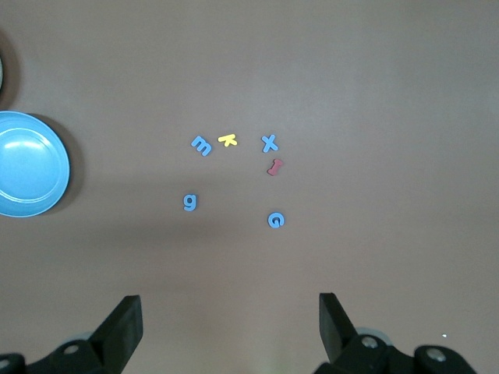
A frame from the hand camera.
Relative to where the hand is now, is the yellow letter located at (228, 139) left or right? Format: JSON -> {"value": "left"}
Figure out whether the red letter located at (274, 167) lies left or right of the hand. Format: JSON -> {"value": "right"}
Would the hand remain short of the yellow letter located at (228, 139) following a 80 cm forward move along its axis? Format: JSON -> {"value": false}
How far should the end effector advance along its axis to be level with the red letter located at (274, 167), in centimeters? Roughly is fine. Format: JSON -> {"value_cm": 44}
